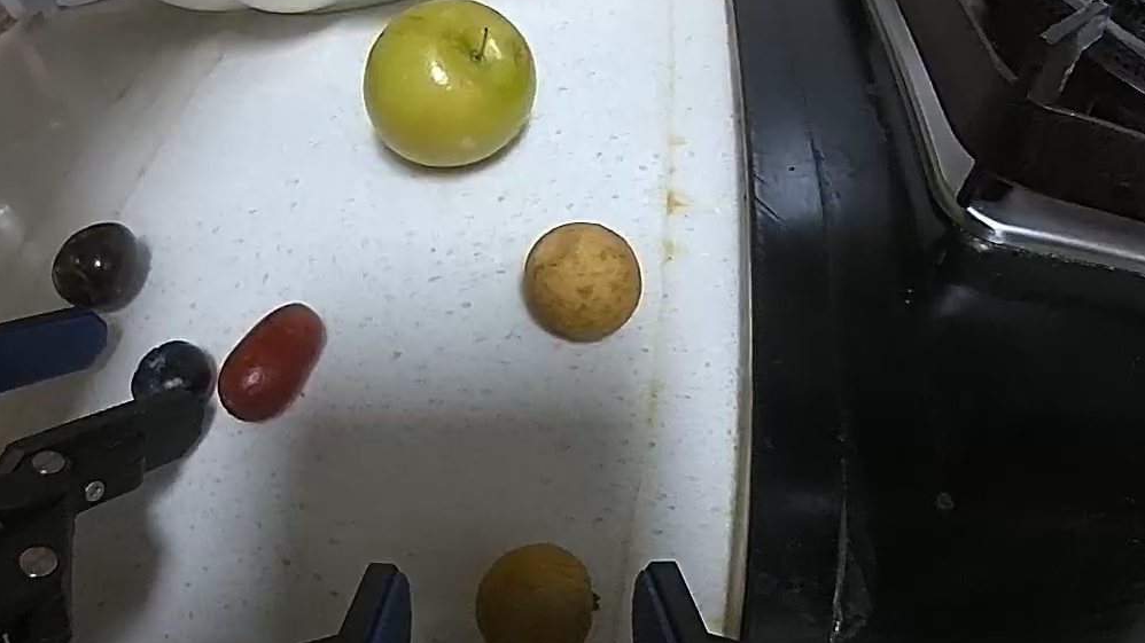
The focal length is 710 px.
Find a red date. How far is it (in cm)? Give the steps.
Pixel: (265, 370)
Edges: (227, 412), (318, 316)
Span in the image = sqrt((318 - 227)**2 + (412 - 316)**2) = 132 px
True span ~ 3.2 cm
Distance = focal length * true span / span in the image = 710 * 3.2 / 132 = 17.2 cm
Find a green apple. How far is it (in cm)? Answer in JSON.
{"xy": [450, 76], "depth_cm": 16.8}
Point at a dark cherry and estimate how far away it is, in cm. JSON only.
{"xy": [99, 267], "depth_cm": 18.1}
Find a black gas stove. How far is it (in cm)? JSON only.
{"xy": [1093, 426], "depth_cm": 13.2}
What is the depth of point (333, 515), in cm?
15.4
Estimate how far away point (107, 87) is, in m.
0.269
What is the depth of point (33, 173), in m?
0.246
